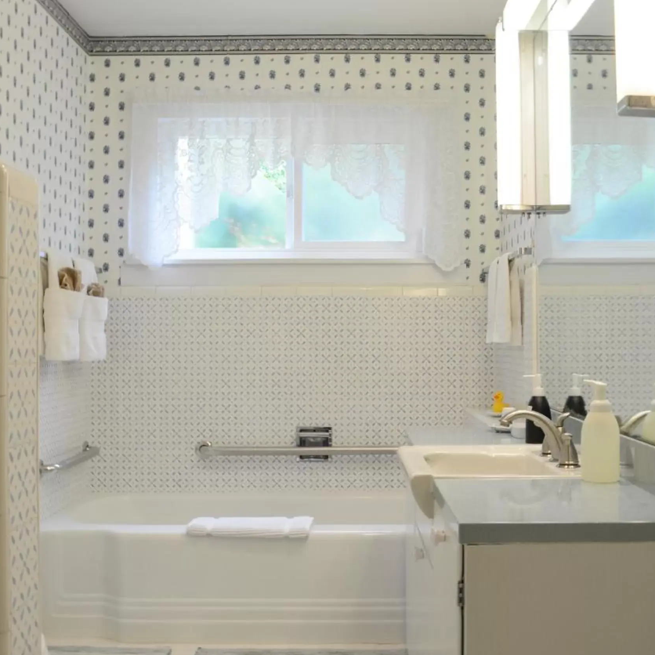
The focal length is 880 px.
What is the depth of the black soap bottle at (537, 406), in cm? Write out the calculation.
Edge pixels: (540, 375), (531, 444)
Real size ≈ 22.4 cm
Apparent size = √((540 − 531)² + (444 − 375)²) = 70 px
Distance from the camera = focal length × real size / apparent size = 880 × 22.4 / 70 = 281.6 cm
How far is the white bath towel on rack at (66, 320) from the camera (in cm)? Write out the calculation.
Edge pixels: (64, 289), (59, 362)
Real size ≈ 27.6 cm
Apparent size = √((64 − 59)² + (362 − 289)²) = 73 px
Distance from the camera = focal length × real size / apparent size = 880 × 27.6 / 73 = 332.7 cm
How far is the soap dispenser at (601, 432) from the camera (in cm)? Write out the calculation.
Edge pixels: (599, 381), (599, 484)
Real size ≈ 22.5 cm
Apparent size = 484 − 381 = 103 px
Distance from the camera = focal length × real size / apparent size = 880 × 22.5 / 103 = 192.2 cm
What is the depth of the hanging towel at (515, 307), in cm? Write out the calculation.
Edge pixels: (515, 258), (515, 345)
Real size ≈ 33.5 cm
Apparent size = 345 − 258 = 87 px
Distance from the camera = focal length × real size / apparent size = 880 × 33.5 / 87 = 338.9 cm
